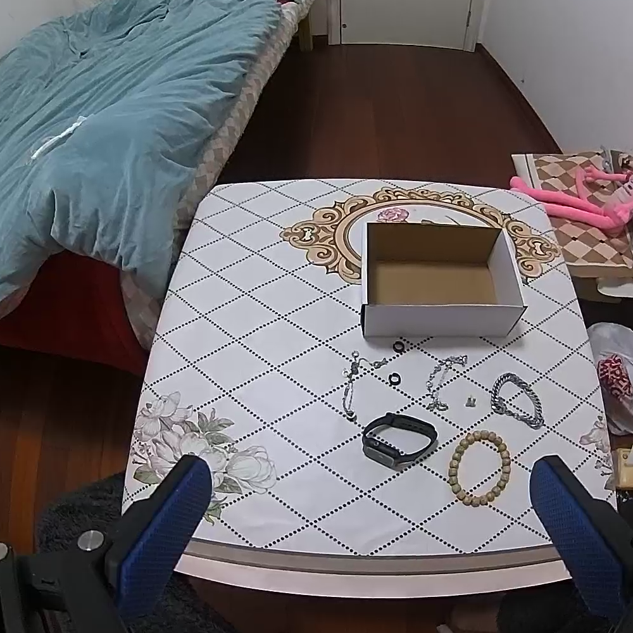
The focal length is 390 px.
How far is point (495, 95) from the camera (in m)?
1.629
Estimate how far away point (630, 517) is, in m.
0.708
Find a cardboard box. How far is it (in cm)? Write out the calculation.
Pixel: (430, 278)
Edges: (361, 279), (519, 279)
Size in the image = 519 - 361 = 158 px
Physical size ≈ 19.6 cm
Depth = focal length × physical size / size in the image = 390 × 19.6 / 158 = 48.4 cm
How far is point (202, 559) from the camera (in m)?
0.331
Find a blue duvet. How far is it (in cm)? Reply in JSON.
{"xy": [152, 67], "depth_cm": 60.6}
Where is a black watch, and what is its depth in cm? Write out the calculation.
Pixel: (377, 450)
Edges: (364, 427), (429, 453)
Size in the image = √((429 - 364)² + (453 - 427)²) = 70 px
Physical size ≈ 7.4 cm
Depth = focal length × physical size / size in the image = 390 × 7.4 / 70 = 41.2 cm
